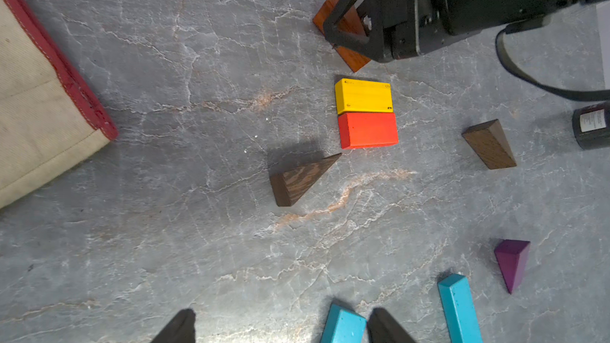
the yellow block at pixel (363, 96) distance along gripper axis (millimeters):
189
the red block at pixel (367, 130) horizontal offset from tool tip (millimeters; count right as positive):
+87
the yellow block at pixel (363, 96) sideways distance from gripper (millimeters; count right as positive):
+84
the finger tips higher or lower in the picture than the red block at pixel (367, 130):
lower
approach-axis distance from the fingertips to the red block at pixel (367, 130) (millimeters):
173
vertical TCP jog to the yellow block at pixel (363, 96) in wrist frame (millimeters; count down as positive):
-46
